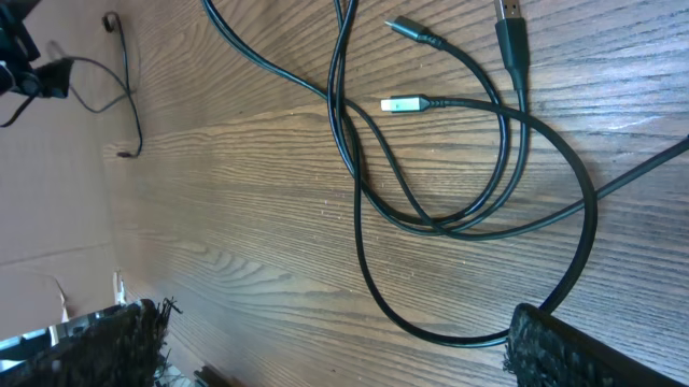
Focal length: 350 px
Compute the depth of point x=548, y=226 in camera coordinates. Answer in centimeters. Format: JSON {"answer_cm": 19.3}
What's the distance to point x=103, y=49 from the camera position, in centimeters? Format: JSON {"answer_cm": 65.1}
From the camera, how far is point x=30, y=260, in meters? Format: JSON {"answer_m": 0.682}
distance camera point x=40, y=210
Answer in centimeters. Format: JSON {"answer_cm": 69.1}
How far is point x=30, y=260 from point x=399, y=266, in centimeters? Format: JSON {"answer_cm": 78.2}
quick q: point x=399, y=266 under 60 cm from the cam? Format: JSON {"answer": true}
